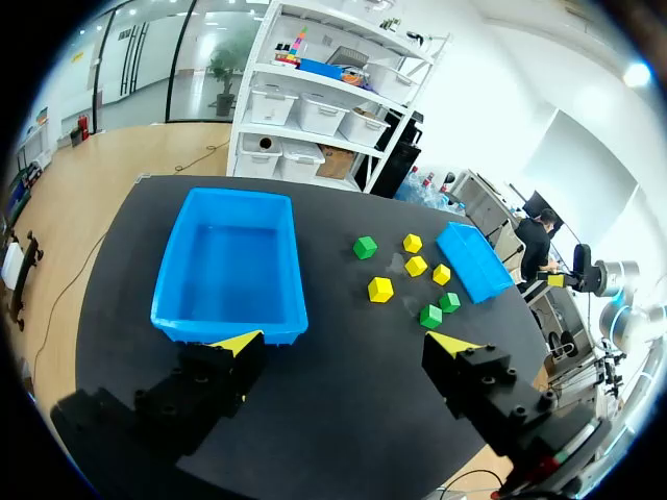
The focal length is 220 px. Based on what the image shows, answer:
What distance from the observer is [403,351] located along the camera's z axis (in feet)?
1.04

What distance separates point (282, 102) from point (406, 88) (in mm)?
843

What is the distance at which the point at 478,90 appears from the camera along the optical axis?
61.39 inches

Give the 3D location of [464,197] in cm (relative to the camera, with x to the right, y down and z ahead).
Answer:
(166.7, -79.5, 264.1)

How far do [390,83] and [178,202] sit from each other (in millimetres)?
1446

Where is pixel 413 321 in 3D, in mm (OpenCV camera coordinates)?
(124, 119, 367)

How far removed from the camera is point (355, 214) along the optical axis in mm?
521

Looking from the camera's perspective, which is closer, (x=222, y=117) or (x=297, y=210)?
(x=297, y=210)

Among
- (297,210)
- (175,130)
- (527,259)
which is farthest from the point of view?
(175,130)

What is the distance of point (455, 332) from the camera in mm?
387

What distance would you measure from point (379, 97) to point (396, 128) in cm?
30.2

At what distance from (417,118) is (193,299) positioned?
2.08 meters

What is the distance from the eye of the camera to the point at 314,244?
1.312 feet

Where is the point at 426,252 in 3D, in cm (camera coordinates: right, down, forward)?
(21.2, -0.6, 53.5)

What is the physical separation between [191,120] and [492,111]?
3835 millimetres

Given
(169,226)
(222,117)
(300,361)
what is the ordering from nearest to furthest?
(300,361), (169,226), (222,117)

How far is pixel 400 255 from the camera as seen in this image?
0.48 m

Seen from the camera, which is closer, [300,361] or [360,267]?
[300,361]

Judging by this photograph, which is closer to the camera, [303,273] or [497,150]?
[303,273]

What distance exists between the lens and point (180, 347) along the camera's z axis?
7.56 inches

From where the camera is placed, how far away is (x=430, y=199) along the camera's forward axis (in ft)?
5.84

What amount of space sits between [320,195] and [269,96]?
1015 millimetres

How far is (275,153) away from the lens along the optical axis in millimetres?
1298
